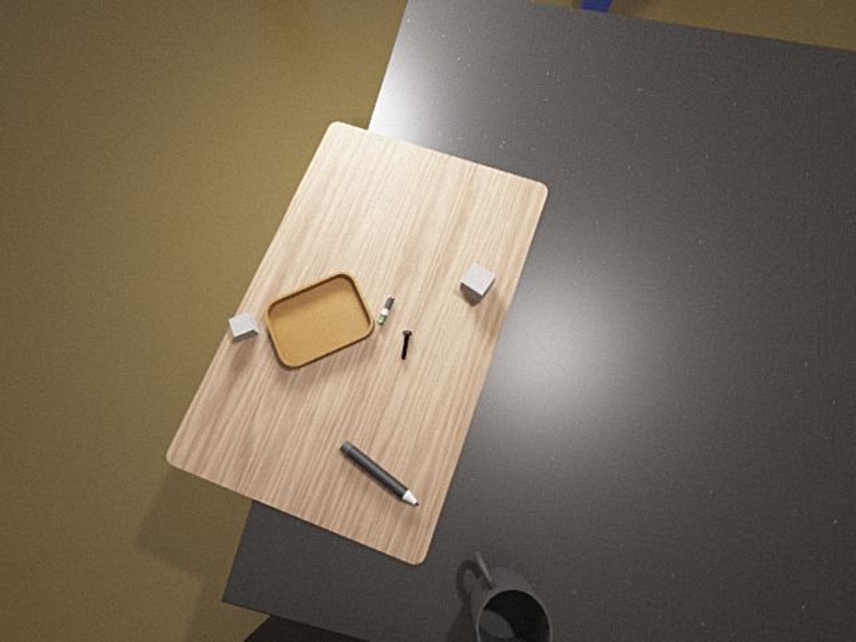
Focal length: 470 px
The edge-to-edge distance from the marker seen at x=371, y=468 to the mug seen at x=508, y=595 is 96 mm.
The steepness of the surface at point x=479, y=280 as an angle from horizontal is 0 deg.
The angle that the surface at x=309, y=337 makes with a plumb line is 90 deg.
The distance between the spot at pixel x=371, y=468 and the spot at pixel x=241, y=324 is 288 mm.
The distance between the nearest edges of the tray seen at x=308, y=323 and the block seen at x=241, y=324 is 19 mm.
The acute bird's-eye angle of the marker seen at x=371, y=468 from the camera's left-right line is 37 deg.
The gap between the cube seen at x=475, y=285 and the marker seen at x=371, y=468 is 283 mm.
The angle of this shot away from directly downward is 16 deg.
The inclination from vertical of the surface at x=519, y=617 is 90 deg.
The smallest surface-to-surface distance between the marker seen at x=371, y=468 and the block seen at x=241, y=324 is 216 mm.
